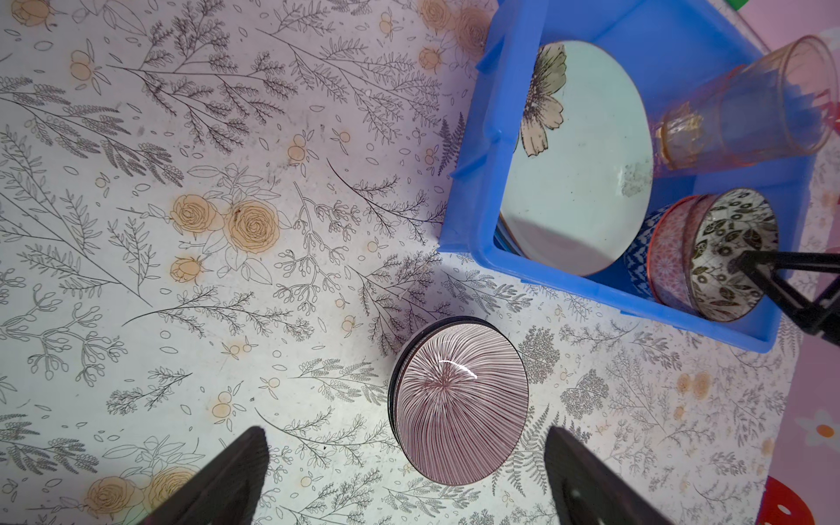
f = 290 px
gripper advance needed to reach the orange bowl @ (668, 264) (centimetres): 18.4
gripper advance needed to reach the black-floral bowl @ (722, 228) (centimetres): 17.5
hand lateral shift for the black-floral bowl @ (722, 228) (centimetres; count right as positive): +26.9
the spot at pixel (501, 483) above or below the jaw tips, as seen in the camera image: below
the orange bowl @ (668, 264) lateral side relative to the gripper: right
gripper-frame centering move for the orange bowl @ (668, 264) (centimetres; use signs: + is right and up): +24.6, -2.5
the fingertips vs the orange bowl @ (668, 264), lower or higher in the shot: lower
